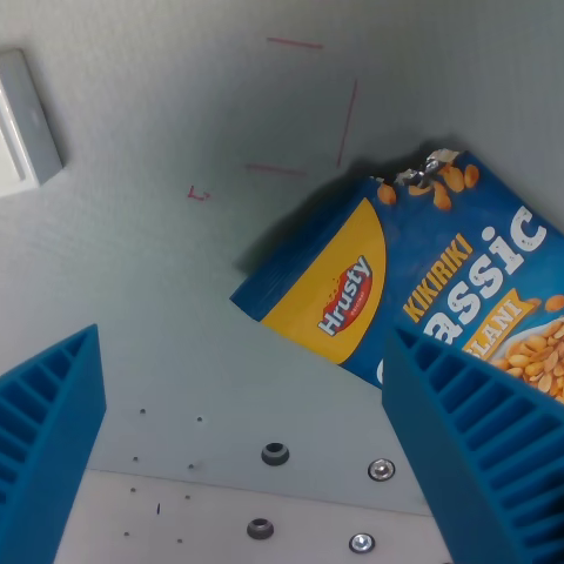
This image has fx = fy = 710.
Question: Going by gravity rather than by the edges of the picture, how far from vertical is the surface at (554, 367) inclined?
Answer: 67°.

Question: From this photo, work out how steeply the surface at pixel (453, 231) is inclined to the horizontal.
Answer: 10°.

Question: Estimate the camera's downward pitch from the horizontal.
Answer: 68°.

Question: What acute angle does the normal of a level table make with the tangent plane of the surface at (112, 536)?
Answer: 90°.

